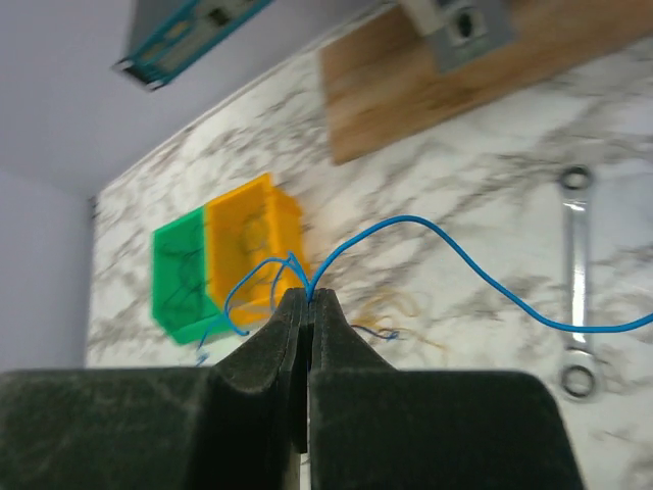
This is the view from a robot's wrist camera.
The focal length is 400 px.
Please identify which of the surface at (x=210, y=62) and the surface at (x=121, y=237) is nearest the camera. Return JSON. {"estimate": "surface at (x=210, y=62)"}
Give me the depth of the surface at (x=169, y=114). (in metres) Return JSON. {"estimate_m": 0.796}
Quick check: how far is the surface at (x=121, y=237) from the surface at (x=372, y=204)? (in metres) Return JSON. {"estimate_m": 0.576}
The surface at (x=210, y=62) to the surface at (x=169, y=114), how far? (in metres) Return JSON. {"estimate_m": 0.156}
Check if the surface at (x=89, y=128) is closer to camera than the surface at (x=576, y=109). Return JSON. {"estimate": false}
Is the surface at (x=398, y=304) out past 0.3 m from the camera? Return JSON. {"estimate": true}
